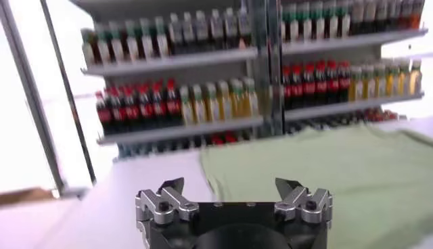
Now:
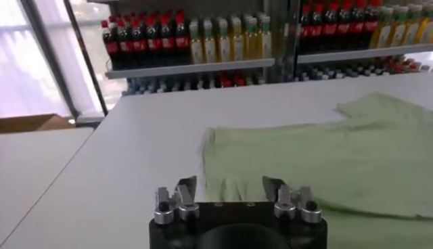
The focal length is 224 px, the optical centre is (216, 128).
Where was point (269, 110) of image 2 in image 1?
[265, 163]
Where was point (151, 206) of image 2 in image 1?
out of view
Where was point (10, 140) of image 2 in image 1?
out of view
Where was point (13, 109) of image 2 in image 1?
out of view
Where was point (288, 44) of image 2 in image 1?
[274, 104]
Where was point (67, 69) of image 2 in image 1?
[58, 138]
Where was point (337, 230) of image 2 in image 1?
out of view
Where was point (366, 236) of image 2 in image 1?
out of view
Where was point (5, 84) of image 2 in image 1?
out of view
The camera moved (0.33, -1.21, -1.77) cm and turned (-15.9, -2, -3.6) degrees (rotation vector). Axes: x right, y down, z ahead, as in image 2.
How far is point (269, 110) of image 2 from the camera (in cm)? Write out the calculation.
In image 1: (265, 163)
Lens distortion: small
Without the rotation = (265, 163) rotated by (15.9, 2, 3.6) degrees = (273, 104)
Disparity in y = 104 − 110 = -6 px, too small to triangulate
Depth by eye ≈ 53.6 cm
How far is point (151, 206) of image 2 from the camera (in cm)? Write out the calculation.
In image 1: out of view, so can't triangulate
Depth by eye ≈ 32.0 cm
